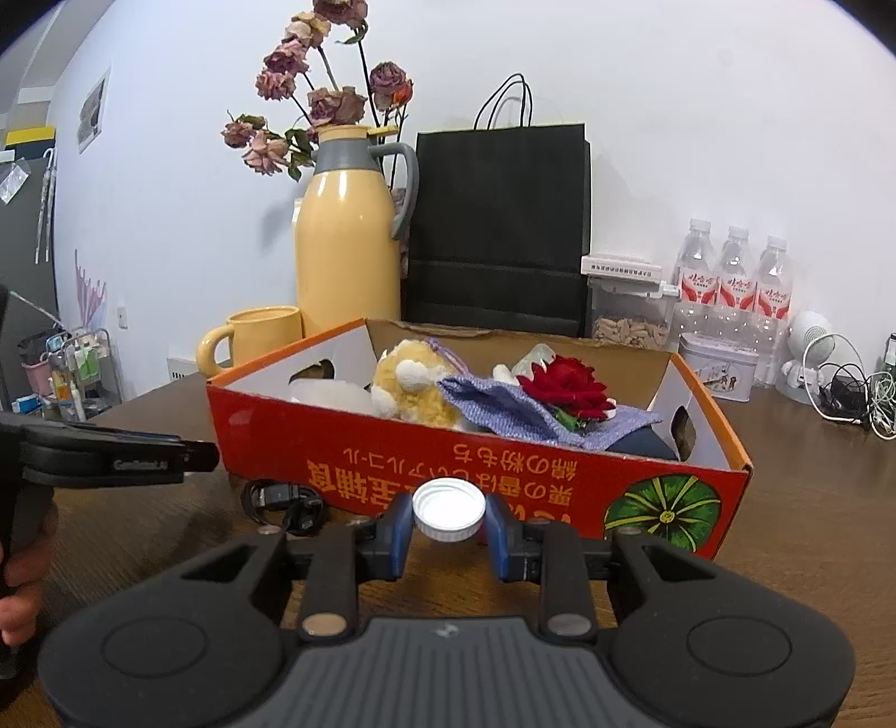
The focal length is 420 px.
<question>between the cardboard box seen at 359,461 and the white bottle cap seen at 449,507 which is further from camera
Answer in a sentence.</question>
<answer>Of the pair the cardboard box seen at 359,461 and the white bottle cap seen at 449,507, the one farther out is the cardboard box.</answer>
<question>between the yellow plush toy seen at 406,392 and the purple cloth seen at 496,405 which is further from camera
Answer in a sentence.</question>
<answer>Of the pair the yellow plush toy seen at 406,392 and the purple cloth seen at 496,405, the one farther out is the yellow plush toy.</answer>
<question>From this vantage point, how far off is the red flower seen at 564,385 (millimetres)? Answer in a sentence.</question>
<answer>The red flower seen at 564,385 is at a depth of 235 millimetres.</answer>
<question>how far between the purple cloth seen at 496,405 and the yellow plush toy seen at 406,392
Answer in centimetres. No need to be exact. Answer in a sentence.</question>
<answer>Measured in 3D, the distance from the purple cloth seen at 496,405 to the yellow plush toy seen at 406,392 is 6 centimetres.</answer>
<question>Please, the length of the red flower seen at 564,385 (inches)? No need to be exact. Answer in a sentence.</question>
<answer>The span of the red flower seen at 564,385 along its longest direction is 2 inches.</answer>
